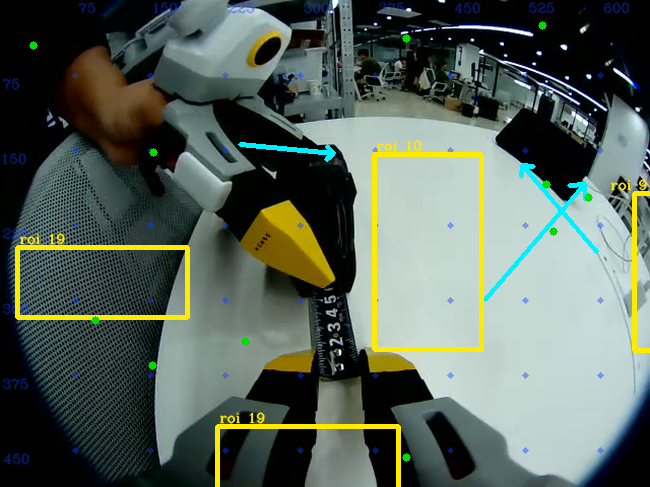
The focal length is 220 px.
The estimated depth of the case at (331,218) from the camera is 12 cm.
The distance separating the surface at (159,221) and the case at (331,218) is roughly 20 cm.
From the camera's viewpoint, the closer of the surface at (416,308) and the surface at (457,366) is the surface at (457,366).
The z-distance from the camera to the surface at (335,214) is 12 cm.
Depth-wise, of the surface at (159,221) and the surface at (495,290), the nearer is the surface at (495,290).
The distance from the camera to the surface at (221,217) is 10 cm.
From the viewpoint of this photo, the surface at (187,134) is 8 cm away.
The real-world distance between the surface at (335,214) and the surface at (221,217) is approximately 6 cm.
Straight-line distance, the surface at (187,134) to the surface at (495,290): 24 cm.
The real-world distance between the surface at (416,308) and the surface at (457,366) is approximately 5 cm.
